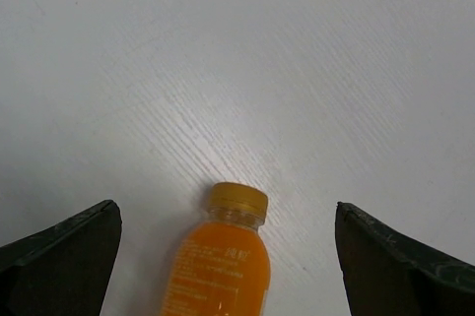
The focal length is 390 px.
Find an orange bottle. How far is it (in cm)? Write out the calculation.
Pixel: (213, 295)
Edges: (172, 270), (265, 296)
Size in the image = √((265 − 172)² + (296 − 270)²) = 97 px
True size ≈ 5.8 cm
Depth = focal length × true size ÷ size in the image = 390 × 5.8 ÷ 97 = 23.3 cm
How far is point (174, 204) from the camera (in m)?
0.273
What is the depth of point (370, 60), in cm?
31.6
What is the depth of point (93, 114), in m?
0.260
